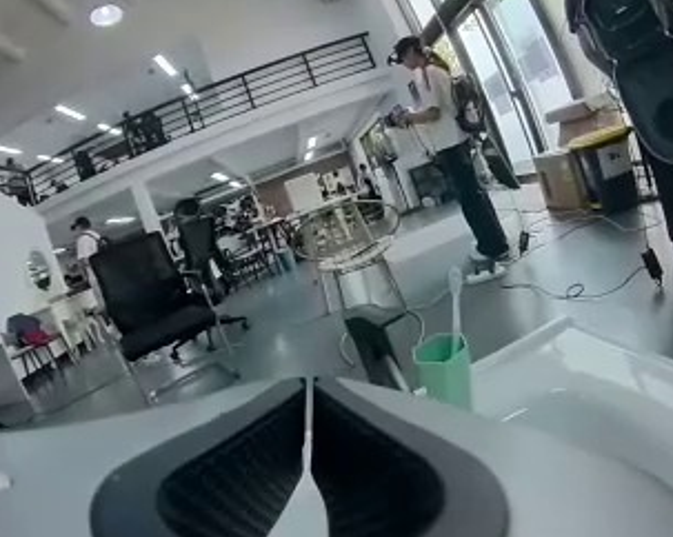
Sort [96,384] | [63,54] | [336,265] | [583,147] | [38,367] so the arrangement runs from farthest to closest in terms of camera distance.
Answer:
[63,54] → [38,367] → [96,384] → [583,147] → [336,265]

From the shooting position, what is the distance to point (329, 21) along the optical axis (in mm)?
5135

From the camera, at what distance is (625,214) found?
5.968ft

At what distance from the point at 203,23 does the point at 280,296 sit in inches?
209.62

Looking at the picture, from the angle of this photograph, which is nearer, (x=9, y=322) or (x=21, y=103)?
(x=9, y=322)

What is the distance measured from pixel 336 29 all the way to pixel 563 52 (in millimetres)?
4244

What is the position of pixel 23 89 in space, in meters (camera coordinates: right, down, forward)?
(-6.247, -3.342, 4.436)

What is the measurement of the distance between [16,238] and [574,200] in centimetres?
589.9

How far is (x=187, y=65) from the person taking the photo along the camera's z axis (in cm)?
571.2

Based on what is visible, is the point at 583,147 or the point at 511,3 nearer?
the point at 583,147

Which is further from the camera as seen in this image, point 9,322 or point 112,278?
point 9,322

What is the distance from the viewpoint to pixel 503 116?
376.1 centimetres

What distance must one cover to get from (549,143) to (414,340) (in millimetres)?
3140

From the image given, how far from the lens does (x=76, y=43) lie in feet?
14.45

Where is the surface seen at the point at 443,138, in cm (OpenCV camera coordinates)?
(69.2, -81.2, 198.8)

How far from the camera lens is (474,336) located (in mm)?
1413

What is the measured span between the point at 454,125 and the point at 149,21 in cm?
618.0

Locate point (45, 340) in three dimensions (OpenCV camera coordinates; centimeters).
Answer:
(-320.1, 92.6, 300.1)

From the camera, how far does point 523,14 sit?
260.0cm

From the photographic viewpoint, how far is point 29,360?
9.364ft

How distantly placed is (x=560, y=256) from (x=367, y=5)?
17.234ft

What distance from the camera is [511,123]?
3672 millimetres

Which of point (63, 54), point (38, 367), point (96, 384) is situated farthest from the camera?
point (63, 54)
